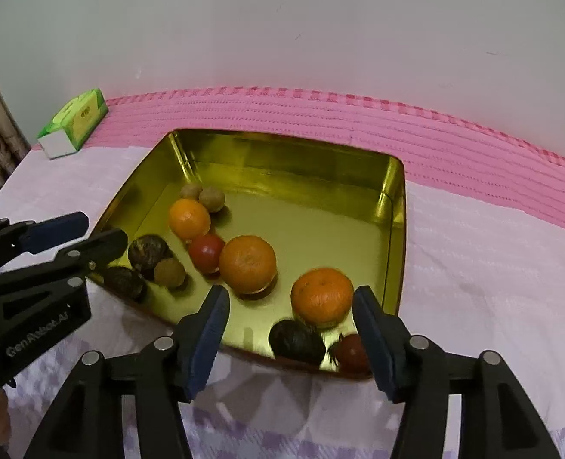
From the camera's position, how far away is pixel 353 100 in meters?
0.337

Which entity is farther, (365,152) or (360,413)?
(365,152)

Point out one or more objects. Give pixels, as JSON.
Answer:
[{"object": "gold tray", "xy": [395, 207]}]

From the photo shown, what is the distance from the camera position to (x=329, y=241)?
22.0cm

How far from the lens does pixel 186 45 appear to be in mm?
332

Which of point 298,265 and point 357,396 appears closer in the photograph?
point 357,396

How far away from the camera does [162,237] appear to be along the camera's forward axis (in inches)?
9.20

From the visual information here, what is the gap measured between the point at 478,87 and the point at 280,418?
1.462ft

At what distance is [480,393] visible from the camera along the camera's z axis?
4.9cm

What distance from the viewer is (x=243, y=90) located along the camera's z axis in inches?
14.73

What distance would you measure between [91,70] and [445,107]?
692 mm

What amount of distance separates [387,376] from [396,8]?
37.2 centimetres

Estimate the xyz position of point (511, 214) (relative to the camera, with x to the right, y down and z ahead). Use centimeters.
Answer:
(25.8, -1.5, 21.4)

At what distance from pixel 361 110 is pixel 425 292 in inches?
10.05

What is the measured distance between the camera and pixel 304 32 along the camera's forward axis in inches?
11.22

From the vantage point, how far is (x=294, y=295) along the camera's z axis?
169 millimetres

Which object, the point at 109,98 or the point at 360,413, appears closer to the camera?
the point at 360,413

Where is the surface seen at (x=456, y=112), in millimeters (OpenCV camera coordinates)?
(258, -175, 301)
